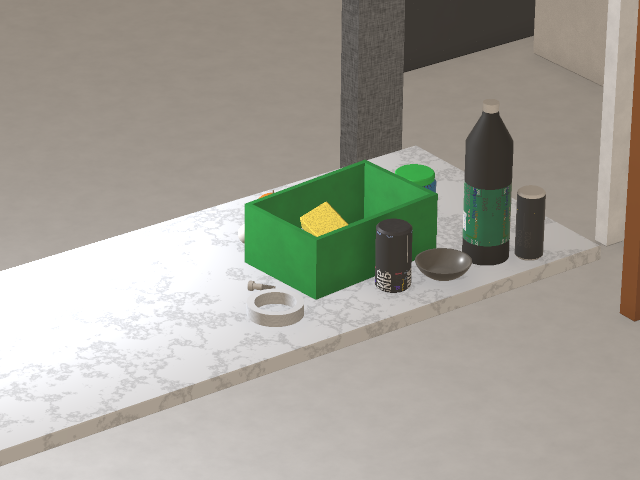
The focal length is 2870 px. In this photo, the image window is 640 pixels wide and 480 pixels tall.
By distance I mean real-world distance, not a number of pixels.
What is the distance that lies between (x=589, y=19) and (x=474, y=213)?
275.5cm

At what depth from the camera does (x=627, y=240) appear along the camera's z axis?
21.797 ft

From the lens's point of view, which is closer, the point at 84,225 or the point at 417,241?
the point at 417,241

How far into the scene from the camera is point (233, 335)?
16.576 feet

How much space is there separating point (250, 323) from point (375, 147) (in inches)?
85.18

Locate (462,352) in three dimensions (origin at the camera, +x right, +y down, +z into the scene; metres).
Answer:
(0.327, 0.258, 6.566)

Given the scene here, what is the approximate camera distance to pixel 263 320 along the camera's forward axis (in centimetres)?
508.1

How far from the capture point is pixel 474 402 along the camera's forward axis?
6.357 metres

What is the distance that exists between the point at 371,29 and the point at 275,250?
6.286 feet

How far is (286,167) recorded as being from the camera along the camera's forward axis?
7.464 meters

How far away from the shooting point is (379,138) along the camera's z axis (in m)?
7.204

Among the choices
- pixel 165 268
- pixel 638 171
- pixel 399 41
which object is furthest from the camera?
pixel 399 41

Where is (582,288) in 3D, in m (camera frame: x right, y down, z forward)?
(0.628, 0.116, 6.858)

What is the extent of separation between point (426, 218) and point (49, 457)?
1.240 metres

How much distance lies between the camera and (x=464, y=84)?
7.966 m

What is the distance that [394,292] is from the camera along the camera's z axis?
204.79 inches
